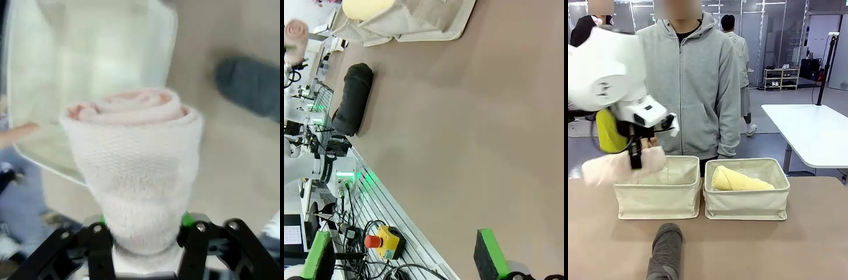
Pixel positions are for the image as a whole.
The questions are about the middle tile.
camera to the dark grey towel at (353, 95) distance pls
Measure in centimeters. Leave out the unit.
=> 68
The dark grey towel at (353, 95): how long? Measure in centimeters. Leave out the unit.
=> 22
